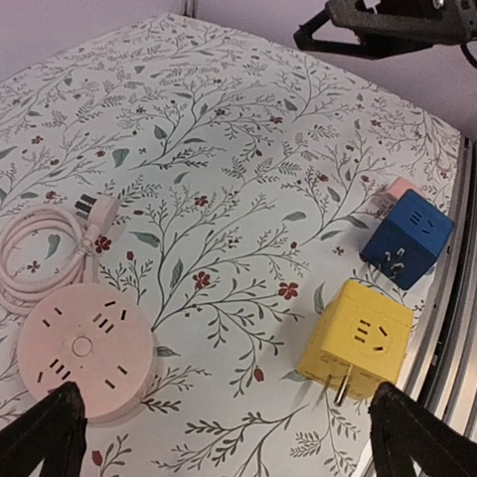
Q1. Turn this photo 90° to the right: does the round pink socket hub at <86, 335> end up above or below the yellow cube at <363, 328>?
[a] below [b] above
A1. b

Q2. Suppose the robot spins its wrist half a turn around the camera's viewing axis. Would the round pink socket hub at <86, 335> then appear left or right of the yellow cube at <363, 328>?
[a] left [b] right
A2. b

